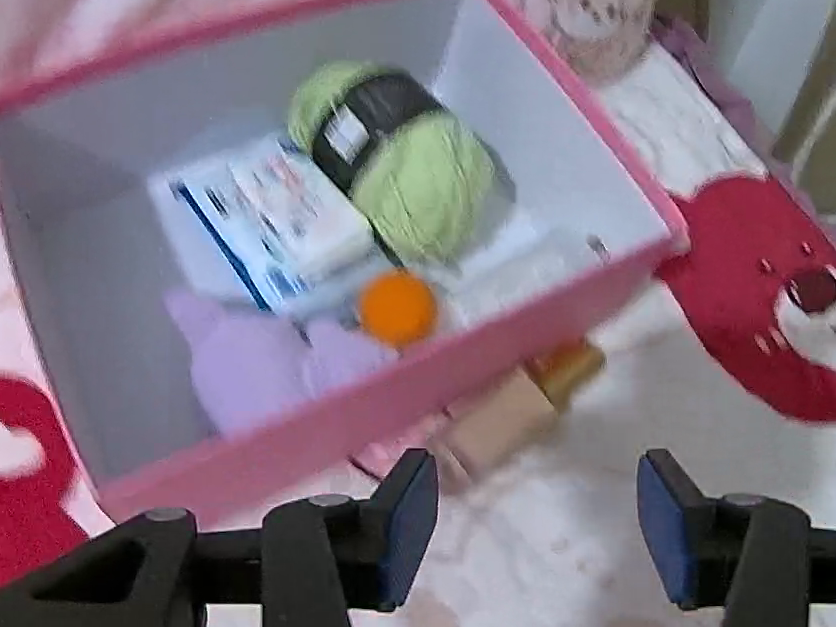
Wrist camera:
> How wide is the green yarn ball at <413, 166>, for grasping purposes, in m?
roughly 0.070 m
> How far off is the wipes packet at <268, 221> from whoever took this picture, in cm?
37.2 cm or so.
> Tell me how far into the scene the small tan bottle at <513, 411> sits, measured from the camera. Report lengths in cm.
It's roughly 36.7 cm from the lens.
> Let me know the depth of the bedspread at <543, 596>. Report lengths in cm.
Roughly 33.6 cm.
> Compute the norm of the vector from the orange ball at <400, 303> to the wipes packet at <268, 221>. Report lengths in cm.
It comes to 8.4 cm.
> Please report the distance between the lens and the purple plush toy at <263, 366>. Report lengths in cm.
It's roughly 32.4 cm from the lens.
